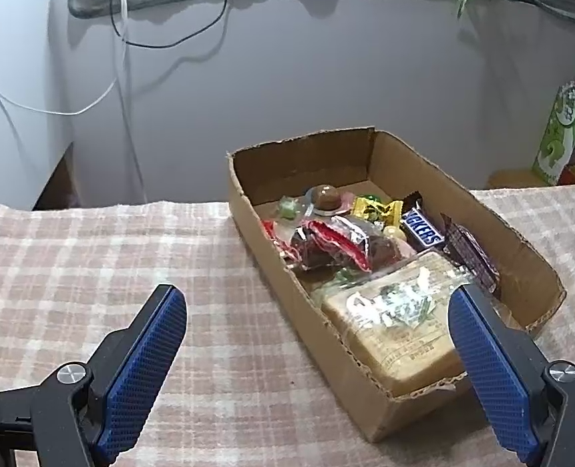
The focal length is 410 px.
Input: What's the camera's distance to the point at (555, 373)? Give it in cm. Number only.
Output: 7.1
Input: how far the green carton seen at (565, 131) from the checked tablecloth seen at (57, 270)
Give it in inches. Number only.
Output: 41.2
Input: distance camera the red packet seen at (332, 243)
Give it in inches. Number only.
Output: 11.6
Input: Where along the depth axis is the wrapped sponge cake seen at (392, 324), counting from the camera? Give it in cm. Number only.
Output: 25.3
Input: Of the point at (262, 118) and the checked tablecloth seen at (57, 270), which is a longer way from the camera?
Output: point at (262, 118)
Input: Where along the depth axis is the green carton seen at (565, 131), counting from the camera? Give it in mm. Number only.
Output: 813
